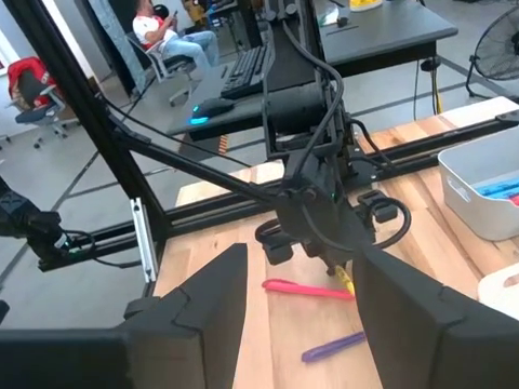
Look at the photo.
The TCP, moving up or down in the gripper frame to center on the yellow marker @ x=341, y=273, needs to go 222 mm down.
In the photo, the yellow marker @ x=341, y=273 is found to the right of the gripper.
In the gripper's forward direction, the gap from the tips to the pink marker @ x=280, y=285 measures 338 mm.
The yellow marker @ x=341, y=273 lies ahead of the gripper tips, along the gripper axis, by 331 mm.
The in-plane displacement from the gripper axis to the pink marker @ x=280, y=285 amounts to 5 mm right and 247 mm down.
